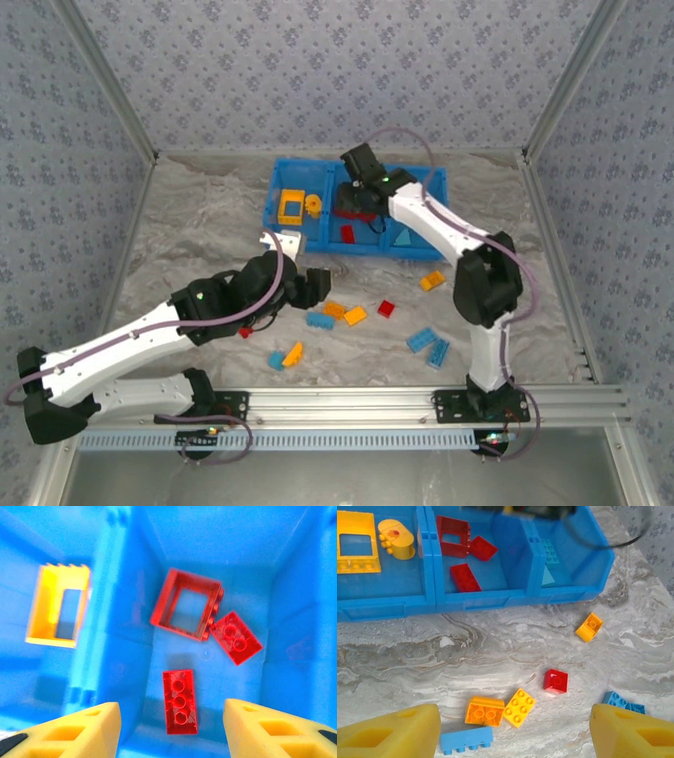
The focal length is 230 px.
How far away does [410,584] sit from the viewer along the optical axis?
0.373 metres

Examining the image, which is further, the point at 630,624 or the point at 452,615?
the point at 630,624

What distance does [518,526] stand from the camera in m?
0.364

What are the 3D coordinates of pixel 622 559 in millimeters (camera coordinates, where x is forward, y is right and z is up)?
(576, 305, 190)

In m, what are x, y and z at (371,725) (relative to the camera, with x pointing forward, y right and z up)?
(0.072, -0.043, -0.030)

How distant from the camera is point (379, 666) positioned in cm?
31.2

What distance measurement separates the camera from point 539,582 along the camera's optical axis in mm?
358

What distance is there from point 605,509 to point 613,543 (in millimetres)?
143

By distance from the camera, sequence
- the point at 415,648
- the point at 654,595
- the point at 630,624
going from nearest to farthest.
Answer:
1. the point at 415,648
2. the point at 630,624
3. the point at 654,595

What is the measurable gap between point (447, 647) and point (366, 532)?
0.802 feet

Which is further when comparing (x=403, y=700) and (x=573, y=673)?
(x=573, y=673)

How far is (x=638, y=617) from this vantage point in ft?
1.641

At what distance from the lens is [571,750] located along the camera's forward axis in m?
0.335

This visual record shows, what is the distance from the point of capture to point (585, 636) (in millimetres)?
417

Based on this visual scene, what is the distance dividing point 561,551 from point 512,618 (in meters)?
0.215

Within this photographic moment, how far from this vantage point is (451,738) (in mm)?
271

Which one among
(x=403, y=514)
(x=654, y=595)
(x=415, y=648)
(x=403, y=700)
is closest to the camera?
(x=403, y=700)

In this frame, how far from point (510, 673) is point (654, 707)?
0.287 meters

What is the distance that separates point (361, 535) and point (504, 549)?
24.5cm

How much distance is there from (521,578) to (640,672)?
0.990 feet

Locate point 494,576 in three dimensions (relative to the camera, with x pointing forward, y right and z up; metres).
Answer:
(0.429, -0.020, 0.106)

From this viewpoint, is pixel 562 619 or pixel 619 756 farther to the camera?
pixel 562 619

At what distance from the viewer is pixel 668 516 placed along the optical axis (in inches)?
23.78
